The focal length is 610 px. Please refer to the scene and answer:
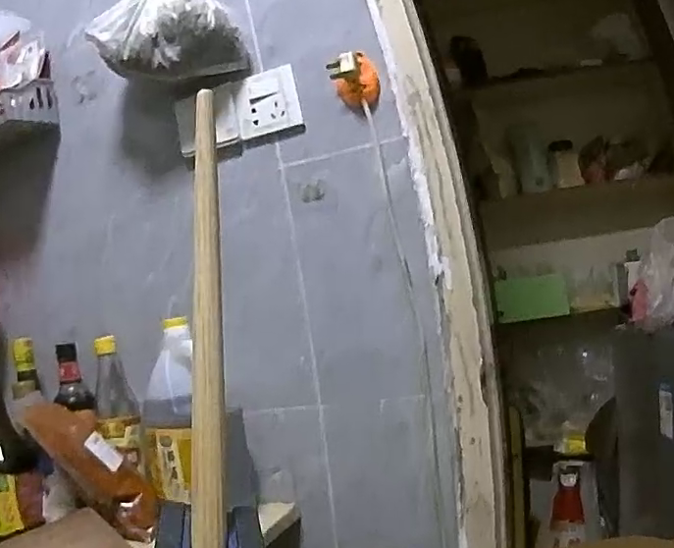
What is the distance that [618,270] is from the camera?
178.5 centimetres

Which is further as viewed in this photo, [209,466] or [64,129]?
[64,129]

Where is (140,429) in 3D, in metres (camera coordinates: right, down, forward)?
(-0.267, 0.212, 0.776)

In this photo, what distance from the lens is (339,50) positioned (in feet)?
2.422

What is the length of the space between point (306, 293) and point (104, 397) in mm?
321

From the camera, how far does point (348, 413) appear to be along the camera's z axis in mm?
718

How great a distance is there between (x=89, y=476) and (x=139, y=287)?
0.286 m

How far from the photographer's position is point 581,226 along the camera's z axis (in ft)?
6.215

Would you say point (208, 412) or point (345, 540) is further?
point (345, 540)

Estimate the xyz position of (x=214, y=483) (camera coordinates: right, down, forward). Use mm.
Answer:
(-24, 42, 113)

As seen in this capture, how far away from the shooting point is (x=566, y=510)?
58.81 inches

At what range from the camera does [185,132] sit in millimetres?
791

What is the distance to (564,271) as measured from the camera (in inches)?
74.78

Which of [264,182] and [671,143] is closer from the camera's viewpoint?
[264,182]

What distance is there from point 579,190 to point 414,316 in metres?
1.414

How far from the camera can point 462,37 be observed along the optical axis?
1979 mm

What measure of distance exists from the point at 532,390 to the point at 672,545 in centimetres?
151.1
